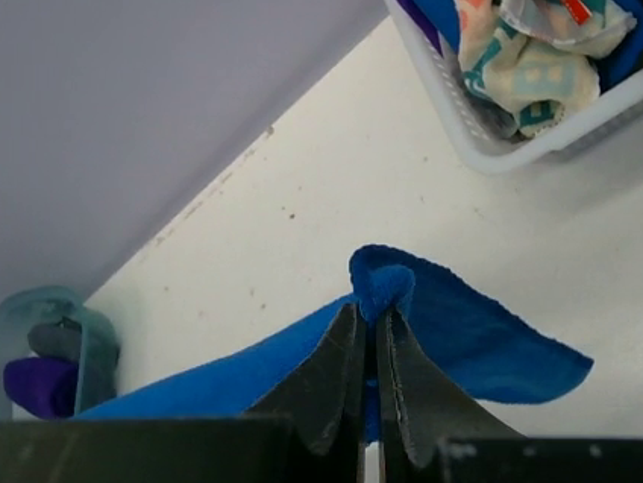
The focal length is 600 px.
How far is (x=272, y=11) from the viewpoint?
2.100ft

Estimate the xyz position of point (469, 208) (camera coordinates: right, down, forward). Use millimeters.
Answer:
(135, -30, 533)

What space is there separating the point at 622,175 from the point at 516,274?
0.377ft

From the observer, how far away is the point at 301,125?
2.331 feet

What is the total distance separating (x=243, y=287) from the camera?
71.0 centimetres

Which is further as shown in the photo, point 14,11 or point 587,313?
point 14,11

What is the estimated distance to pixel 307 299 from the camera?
0.639 m

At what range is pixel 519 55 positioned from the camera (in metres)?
0.396

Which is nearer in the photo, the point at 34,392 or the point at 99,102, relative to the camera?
the point at 99,102

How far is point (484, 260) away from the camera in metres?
0.511

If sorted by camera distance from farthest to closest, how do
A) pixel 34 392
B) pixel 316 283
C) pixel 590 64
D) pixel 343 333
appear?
pixel 34 392
pixel 316 283
pixel 590 64
pixel 343 333

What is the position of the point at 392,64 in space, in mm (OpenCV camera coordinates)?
(77, -190, 638)

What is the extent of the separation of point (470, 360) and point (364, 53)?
0.526 meters

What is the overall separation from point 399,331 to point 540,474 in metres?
0.089

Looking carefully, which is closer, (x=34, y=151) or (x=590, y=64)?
(x=590, y=64)

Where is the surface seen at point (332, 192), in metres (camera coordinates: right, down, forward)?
(0.014, -0.053, 0.650)

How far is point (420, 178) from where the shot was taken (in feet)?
1.894

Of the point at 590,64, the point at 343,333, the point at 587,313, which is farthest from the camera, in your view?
the point at 587,313

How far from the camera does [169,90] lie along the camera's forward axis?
682mm

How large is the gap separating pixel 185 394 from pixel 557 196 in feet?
1.241

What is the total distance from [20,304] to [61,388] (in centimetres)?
17.4

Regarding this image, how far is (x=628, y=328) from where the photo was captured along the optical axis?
41.9cm

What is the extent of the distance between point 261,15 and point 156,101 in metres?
0.153
